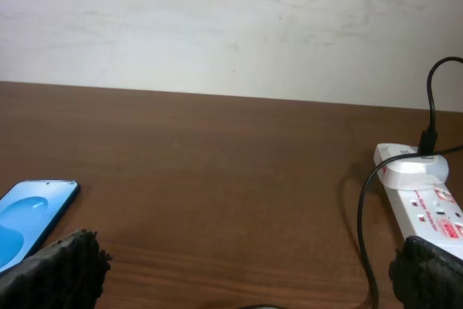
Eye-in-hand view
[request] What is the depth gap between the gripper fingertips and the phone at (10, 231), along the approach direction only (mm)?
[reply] 161 millimeters ahead.
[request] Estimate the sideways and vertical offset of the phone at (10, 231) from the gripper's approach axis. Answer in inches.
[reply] Go 9.2 inches left and 5.5 inches down.
